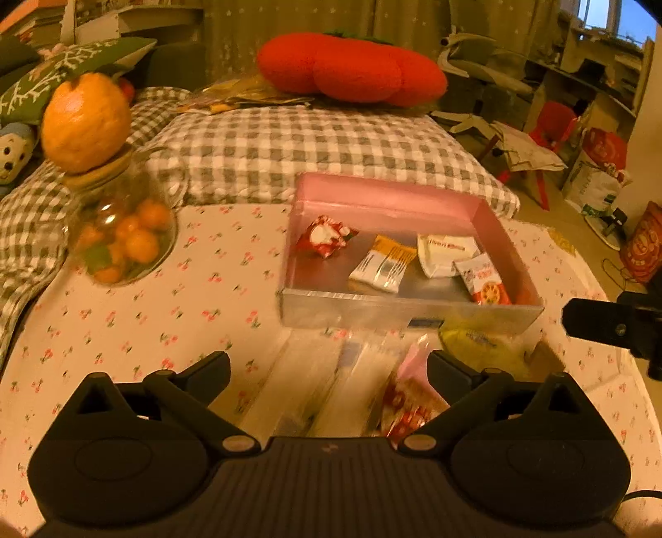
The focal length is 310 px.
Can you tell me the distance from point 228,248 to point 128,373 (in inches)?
6.90

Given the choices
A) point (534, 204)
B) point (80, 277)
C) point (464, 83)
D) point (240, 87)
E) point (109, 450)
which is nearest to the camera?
point (109, 450)

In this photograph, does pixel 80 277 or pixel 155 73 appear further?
pixel 155 73

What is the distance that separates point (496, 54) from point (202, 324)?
7.725ft

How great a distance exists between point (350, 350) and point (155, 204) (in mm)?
265

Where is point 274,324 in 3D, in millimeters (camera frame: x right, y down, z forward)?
(-48, 40, 275)

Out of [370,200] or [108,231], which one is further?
[370,200]

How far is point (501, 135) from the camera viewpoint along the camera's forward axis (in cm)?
106.4

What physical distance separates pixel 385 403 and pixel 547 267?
343mm

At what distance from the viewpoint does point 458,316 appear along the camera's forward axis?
0.256m

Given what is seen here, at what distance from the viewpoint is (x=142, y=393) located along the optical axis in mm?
77

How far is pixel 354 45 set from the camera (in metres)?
0.410

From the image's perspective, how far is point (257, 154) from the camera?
1.231ft

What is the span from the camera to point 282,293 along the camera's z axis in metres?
0.238

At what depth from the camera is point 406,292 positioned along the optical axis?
308mm

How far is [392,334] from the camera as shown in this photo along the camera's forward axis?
0.898ft

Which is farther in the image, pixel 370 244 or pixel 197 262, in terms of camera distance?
pixel 370 244

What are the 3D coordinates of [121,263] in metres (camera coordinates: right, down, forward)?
(-0.222, -0.019, 0.277)

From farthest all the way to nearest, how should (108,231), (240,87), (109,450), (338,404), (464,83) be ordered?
(464,83) → (240,87) → (108,231) → (338,404) → (109,450)

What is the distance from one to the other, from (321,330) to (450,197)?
0.265 meters

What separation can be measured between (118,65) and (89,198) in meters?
0.141

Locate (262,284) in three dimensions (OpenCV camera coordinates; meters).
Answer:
(-0.066, 0.004, 0.305)

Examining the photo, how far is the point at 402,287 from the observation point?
0.311 meters
